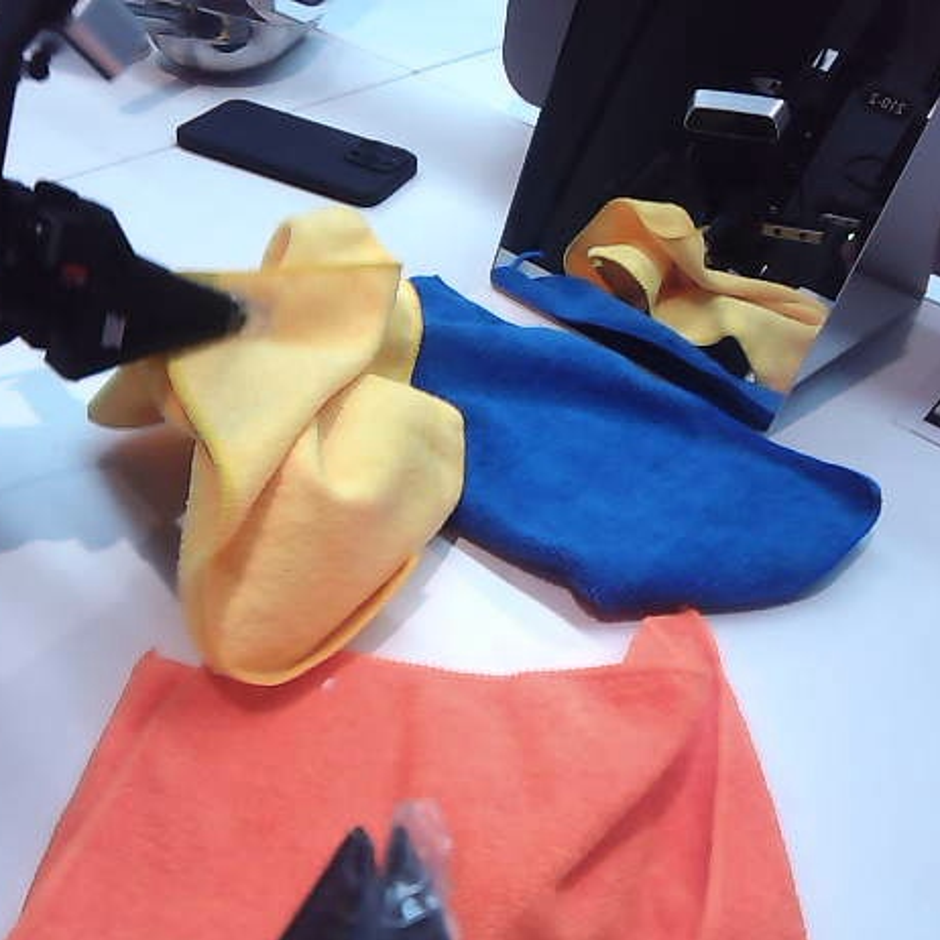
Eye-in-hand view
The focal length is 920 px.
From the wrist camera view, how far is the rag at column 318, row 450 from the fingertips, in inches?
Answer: Approximately 10.0 inches.
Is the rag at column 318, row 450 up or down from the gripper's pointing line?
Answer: To aim directly at the rag at column 318, row 450, the end effector must shift, in its own frame, down.
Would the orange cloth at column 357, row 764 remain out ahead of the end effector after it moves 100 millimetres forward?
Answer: Yes.
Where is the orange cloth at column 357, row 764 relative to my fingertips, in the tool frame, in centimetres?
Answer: The gripper should go 3.3 centimetres to the left, 16.4 centimetres down and 15.7 centimetres forward.
